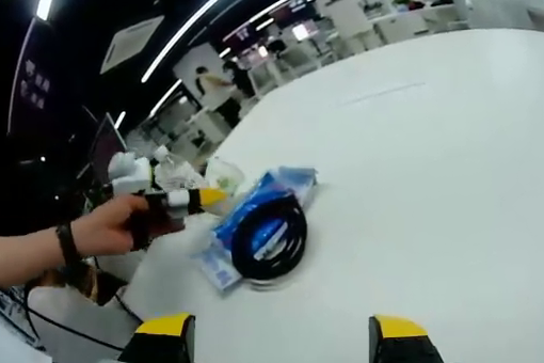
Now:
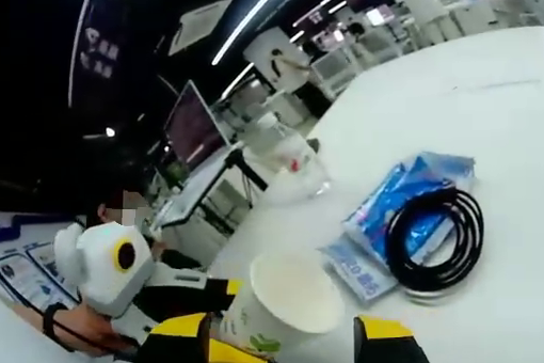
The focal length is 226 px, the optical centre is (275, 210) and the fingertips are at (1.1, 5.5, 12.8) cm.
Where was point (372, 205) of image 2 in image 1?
[234, 214]
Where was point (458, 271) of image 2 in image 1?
[285, 263]
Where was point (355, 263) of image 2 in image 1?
[216, 262]
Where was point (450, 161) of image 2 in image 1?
[295, 173]
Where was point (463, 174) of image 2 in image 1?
[305, 183]
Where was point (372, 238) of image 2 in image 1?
[225, 243]
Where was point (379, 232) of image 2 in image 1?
[230, 237]
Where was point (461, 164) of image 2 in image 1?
[304, 175]
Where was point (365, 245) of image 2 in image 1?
[222, 248]
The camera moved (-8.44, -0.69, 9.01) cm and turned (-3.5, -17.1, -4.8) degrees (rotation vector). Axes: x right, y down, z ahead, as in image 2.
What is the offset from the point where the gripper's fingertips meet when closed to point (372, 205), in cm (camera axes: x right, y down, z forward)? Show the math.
Match in image 1: (234, 214)
Lens distortion: too large to triangulate
Depth by eye: about 28.0 cm
Right of the camera: about 12.8 cm
Down from the camera: about -0.6 cm
Offset = (right, down, depth) - fingertips = (12.8, -0.6, 28.0) - (1.1, 5.5, 12.8) = (11.7, -6.1, 15.2) cm
Between the fingers? no
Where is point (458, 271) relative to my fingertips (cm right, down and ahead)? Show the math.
Match in image 1: (285, 263)
Lens distortion: too large to triangulate
Depth by eye: about 14.8 cm
Right of the camera: about 16.3 cm
Down from the camera: about 5.5 cm
Offset = (right, down, depth) - fingertips = (16.3, 5.5, 14.8) - (1.1, 5.5, 12.8) = (15.2, 0.0, 2.0) cm
Between the fingers? no
